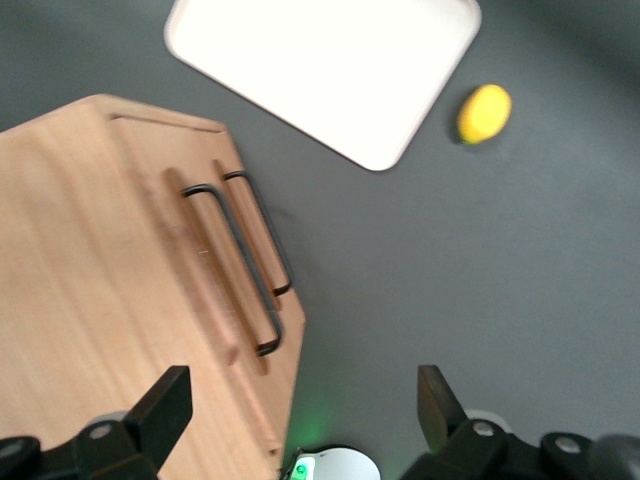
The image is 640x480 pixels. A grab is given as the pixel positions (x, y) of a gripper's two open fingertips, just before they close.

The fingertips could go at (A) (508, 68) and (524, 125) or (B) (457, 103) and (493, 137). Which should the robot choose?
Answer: B

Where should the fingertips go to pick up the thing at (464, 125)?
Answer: [[461, 92], [494, 139]]

